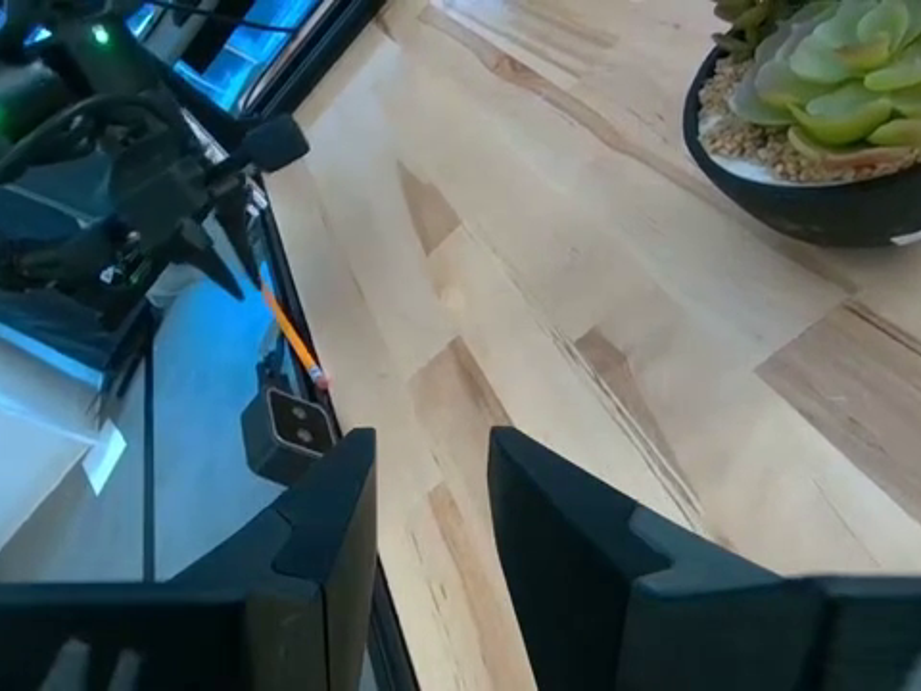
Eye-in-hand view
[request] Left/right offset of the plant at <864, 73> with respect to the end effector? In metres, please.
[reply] It's 0.118 metres to the right.
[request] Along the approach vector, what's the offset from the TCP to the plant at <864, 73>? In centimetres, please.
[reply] Around 8.3 centimetres to go.
